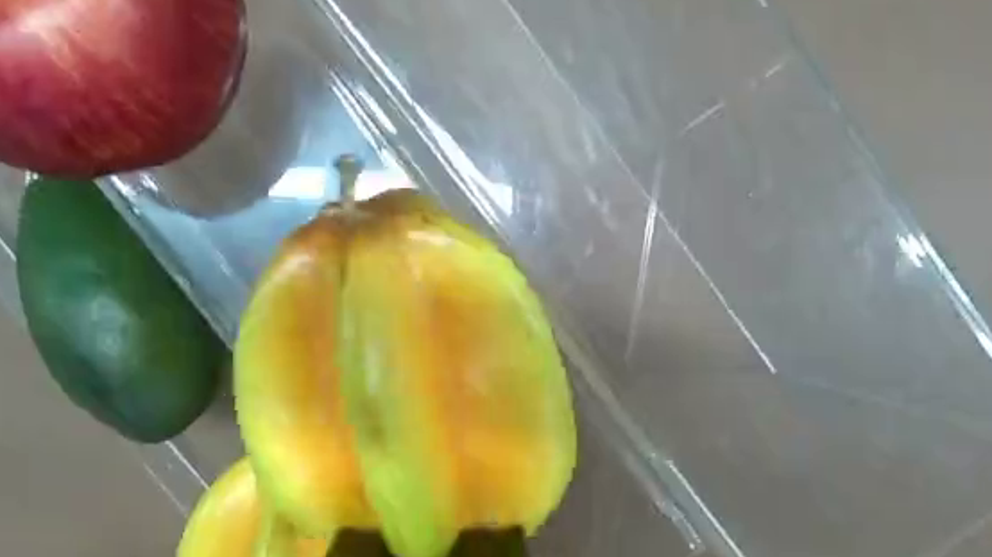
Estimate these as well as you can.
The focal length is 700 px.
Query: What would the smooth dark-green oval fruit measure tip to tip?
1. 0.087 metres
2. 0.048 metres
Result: 1
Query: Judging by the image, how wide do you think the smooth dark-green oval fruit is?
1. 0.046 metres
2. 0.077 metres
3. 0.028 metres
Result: 1
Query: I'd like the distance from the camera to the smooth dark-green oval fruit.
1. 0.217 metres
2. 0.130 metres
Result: 1
